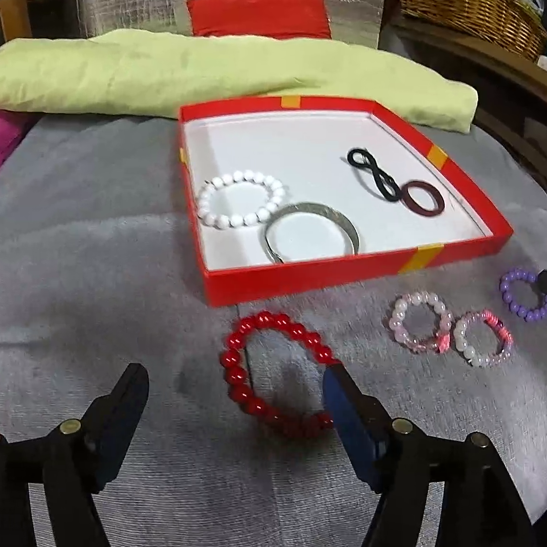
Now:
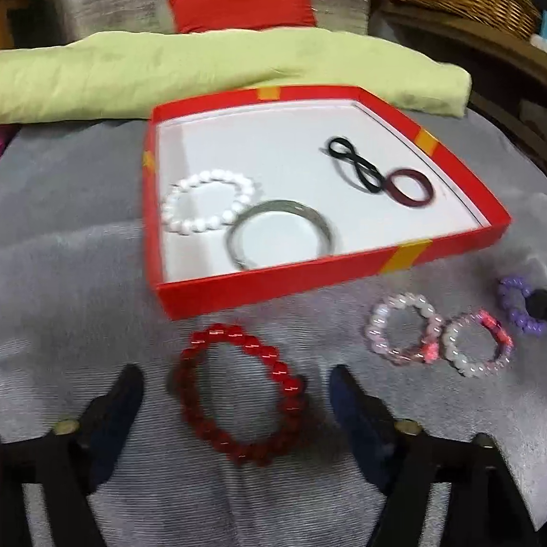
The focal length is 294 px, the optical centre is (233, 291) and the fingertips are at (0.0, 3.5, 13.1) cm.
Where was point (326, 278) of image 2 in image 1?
[354, 274]
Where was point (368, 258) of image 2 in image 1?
[390, 258]
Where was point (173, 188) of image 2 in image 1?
[207, 184]
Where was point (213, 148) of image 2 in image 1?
[241, 151]
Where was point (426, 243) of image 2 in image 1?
[439, 247]
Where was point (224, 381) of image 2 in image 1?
[270, 363]
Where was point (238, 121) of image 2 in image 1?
[263, 126]
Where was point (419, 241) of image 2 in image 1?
[433, 246]
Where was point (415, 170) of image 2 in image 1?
[427, 183]
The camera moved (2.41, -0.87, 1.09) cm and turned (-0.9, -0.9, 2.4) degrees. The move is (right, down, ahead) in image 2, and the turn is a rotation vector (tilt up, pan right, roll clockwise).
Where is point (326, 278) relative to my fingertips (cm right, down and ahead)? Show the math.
In image 1: (354, 274)
Lens distortion: too large to triangulate
Depth ≈ 15.0 cm
Right of the camera ≈ 4.9 cm
Down from the camera ≈ -0.7 cm
Offset = (right, down, depth) − fingertips = (4.9, -0.7, 15.0) − (0.0, 3.5, 13.1) = (4.9, -4.2, 1.9) cm
If I closed now, would that point be between the fingertips? no
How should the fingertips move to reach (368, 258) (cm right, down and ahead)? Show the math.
In image 1: (390, 258)
Lens distortion: too large to triangulate
Depth ≈ 14.1 cm
Right of the camera ≈ 7.0 cm
Down from the camera ≈ -1.7 cm
Offset = (right, down, depth) − fingertips = (7.0, -1.7, 14.1) − (0.0, 3.5, 13.1) = (7.0, -5.2, 1.0) cm
If I closed now, would that point be between the fingertips? no
